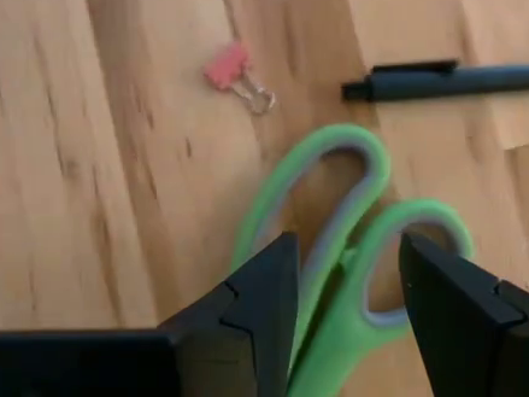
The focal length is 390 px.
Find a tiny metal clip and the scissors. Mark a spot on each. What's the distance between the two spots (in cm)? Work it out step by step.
Tiny metal clip: pixel (227, 71), depth ≈ 13.1 cm
Scissors: pixel (354, 330), depth ≈ 12.6 cm
Difference across the image ≈ 9.4 cm
Depth difference = 13.1 - 12.6 = 0.5 cm
Distance = √(difference across the image² + depth difference²) = √(9.4² + 0.5²) = 9.4 cm
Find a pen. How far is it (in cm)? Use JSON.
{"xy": [424, 79], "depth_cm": 13.4}
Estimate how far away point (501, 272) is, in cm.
14.0
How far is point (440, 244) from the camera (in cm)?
13.7
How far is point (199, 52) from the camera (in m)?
0.130
